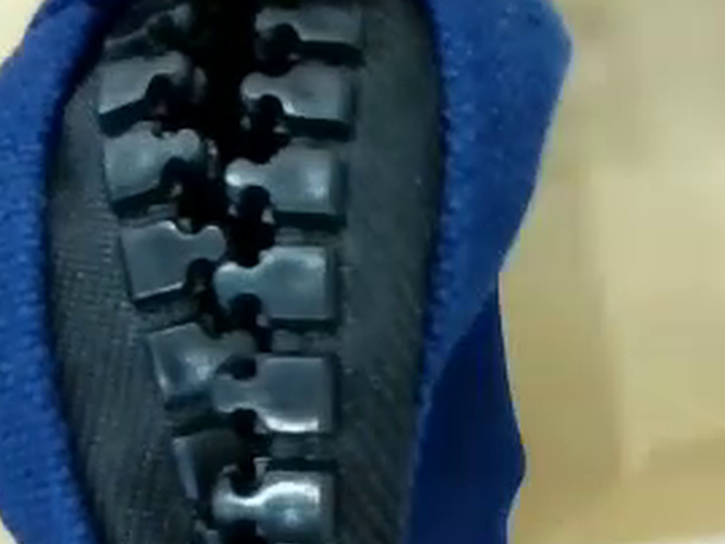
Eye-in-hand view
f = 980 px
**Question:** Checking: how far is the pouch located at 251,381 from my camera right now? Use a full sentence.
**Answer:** Seen from the camera, the pouch located at 251,381 lies at a depth of 3.0 inches.

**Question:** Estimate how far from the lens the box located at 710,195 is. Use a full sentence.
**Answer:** The box located at 710,195 appears at a camera distance of 14.3 inches.

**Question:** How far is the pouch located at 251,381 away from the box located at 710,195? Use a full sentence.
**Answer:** The distance separating the pouch located at 251,381 and the box located at 710,195 is roughly 12.6 inches.

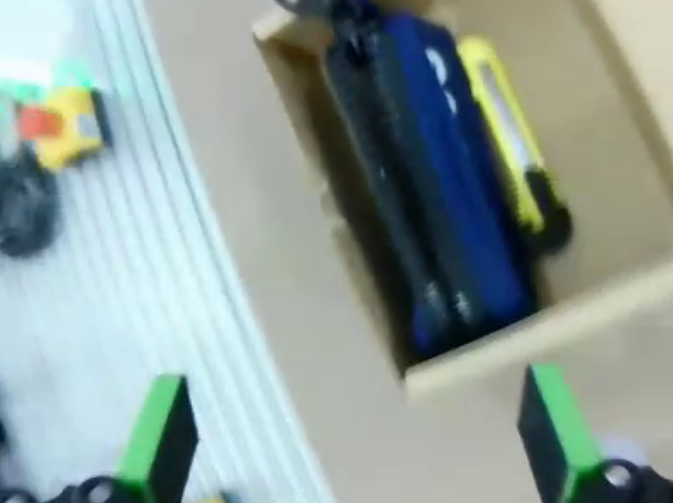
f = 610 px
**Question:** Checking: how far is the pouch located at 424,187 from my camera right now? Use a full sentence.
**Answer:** Seen from the camera, the pouch located at 424,187 lies at a depth of 12.1 inches.

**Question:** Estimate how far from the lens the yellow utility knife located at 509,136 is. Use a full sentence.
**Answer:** The yellow utility knife located at 509,136 appears at a camera distance of 14.8 inches.

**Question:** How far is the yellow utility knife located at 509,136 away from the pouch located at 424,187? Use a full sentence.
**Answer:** The distance separating the yellow utility knife located at 509,136 and the pouch located at 424,187 is roughly 4.1 inches.

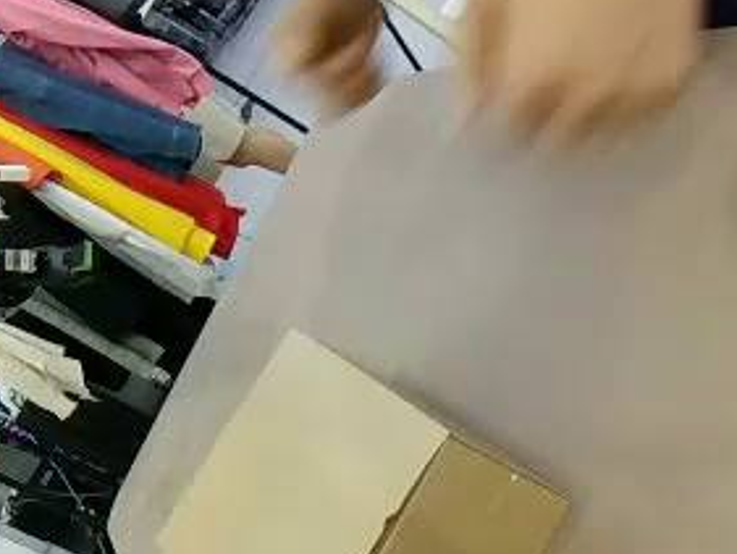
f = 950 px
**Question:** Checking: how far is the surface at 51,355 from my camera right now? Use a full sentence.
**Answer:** Seen from the camera, the surface at 51,355 lies at a depth of 79.9 inches.

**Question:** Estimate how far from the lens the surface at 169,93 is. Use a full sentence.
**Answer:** The surface at 169,93 appears at a camera distance of 84.5 inches.

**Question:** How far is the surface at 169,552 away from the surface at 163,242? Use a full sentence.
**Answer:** The distance separating the surface at 169,552 and the surface at 163,242 is roughly 56.9 inches.

